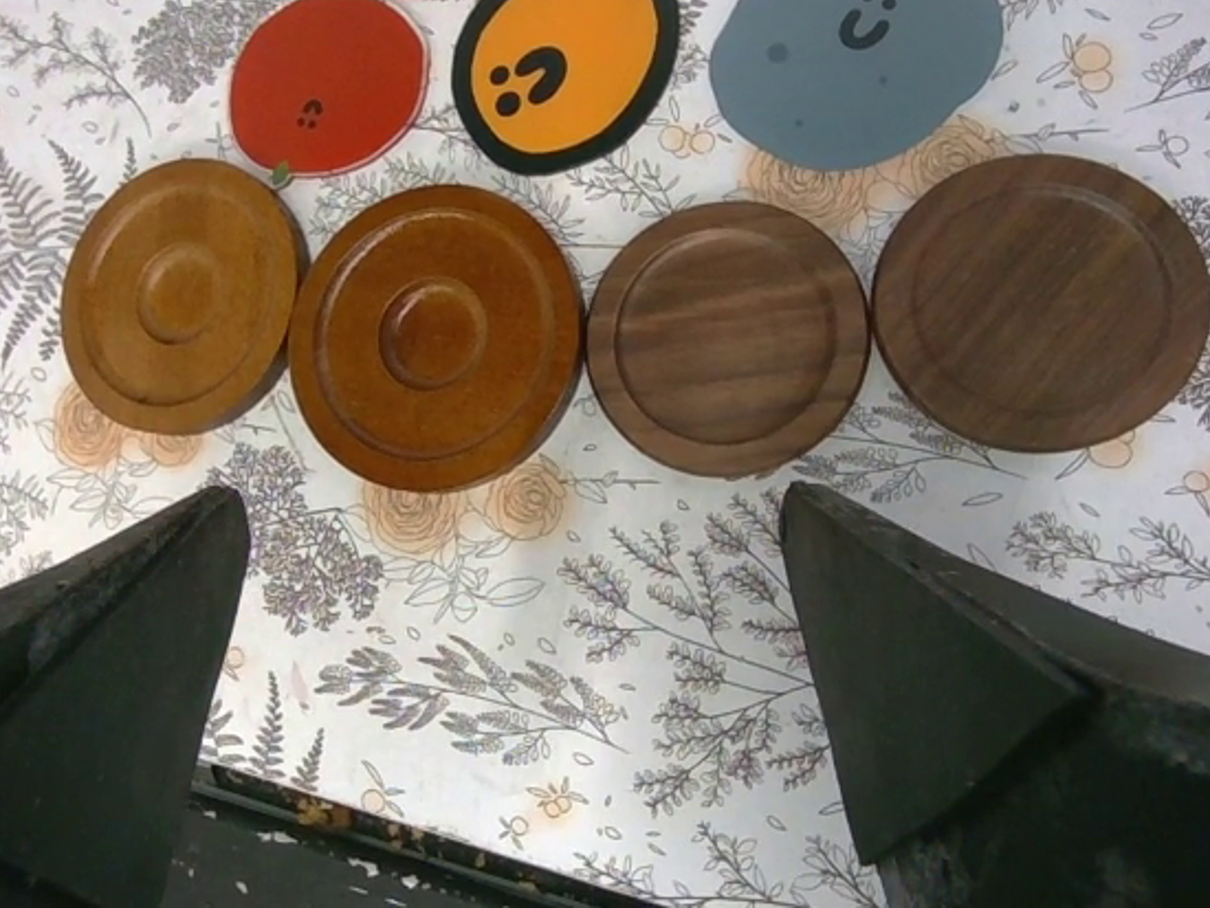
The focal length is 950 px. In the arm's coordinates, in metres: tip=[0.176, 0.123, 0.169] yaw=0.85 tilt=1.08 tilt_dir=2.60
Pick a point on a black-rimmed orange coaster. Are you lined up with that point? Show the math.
Black-rimmed orange coaster: at (568, 53)
Spot straight below the gripper: (683, 535)
Error right in the image ≈ -0.036 m
Error up in the image ≈ 0.172 m
Image right, in the arm's axes = (cos(yaw), sin(yaw)) = (cos(0.85), sin(0.85)) = (0.660, 0.751)
Image up, in the arm's axes = (-sin(yaw), cos(yaw)) = (-0.751, 0.660)
Move = error right · image right + error up · image up = -0.036 · (0.660, 0.751) + 0.172 · (-0.751, 0.660) = (-0.153, 0.086) m
Target = tip + move = (0.176, 0.123) + (-0.153, 0.086) = (0.023, 0.209) m
Length of the move = √((-0.153)² + 0.086²) = 0.176 m
Lined up (within 0.02 m)? 0.176 ≥ 0.02, so no
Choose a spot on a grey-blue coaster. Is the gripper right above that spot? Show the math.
Grey-blue coaster: at (859, 49)
Spot straight below the gripper: (683, 535)
Error right in the image ≈ 0.063 m
Error up in the image ≈ 0.158 m
Image right, in the arm's axes = (cos(yaw), sin(yaw)) = (cos(0.85), sin(0.85)) = (0.660, 0.751)
Image up, in the arm's axes = (-sin(yaw), cos(yaw)) = (-0.751, 0.660)
Move = error right · image right + error up · image up = 0.063 · (0.660, 0.751) + 0.158 · (-0.751, 0.660) = (-0.077, 0.152) m
Target = tip + move = (0.176, 0.123) + (-0.077, 0.152) = (0.099, 0.275) m
Length of the move = √((-0.077)² + 0.152²) = 0.170 m
Lined up (within 0.02 m)? 0.170 ≥ 0.02, so no
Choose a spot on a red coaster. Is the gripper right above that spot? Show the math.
Red coaster: at (328, 82)
Spot straight below the gripper: (683, 535)
Error right in the image ≈ -0.132 m
Error up in the image ≈ 0.177 m
Image right, in the arm's axes = (cos(yaw), sin(yaw)) = (cos(0.85), sin(0.85)) = (0.660, 0.751)
Image up, in the arm's axes = (-sin(yaw), cos(yaw)) = (-0.751, 0.660)
Move = error right · image right + error up · image up = -0.132 · (0.660, 0.751) + 0.177 · (-0.751, 0.660) = (-0.220, 0.018) m
Target = tip + move = (0.176, 0.123) + (-0.220, 0.018) = (-0.044, 0.141) m
Length of the move = √((-0.220)² + 0.018²) = 0.221 m
Lined up (within 0.02 m)? 0.221 ≥ 0.02, so no
